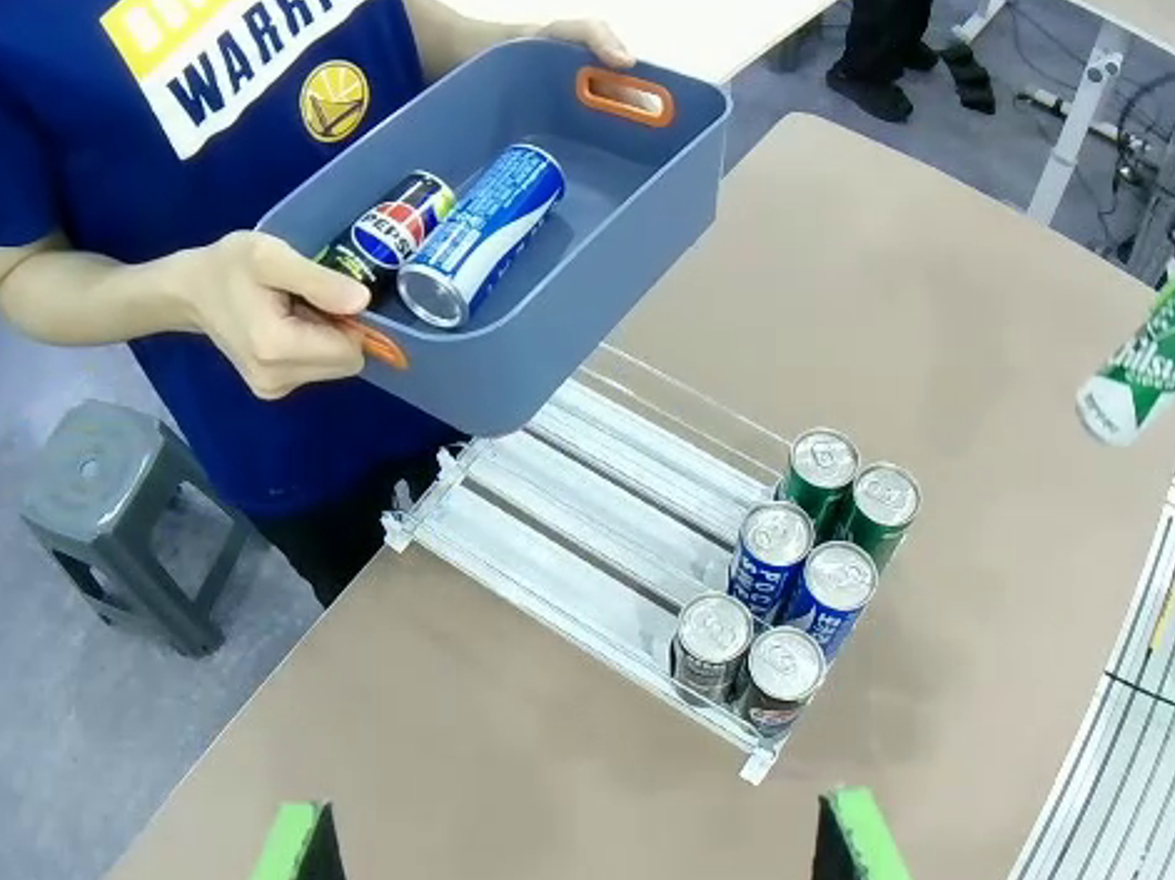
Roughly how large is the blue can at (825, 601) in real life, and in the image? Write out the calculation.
Real size ≈ 7.1 cm
Opposite edges: (808, 632), (858, 546)
Size in pixels = √((858 − 808)² + (632 − 546)²) = 99 px
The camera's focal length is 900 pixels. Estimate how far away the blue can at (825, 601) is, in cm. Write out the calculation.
Depth = focal length × real size / size in pixels = 900 × 7.1 / 99 = 64.5 cm
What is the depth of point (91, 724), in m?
1.604
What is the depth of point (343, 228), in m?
0.537
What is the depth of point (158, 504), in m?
1.441
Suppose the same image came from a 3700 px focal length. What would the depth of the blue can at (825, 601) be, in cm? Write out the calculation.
Depth = focal length × real size / size in pixels = 3700 × 7.1 / 99 = 265.4 cm
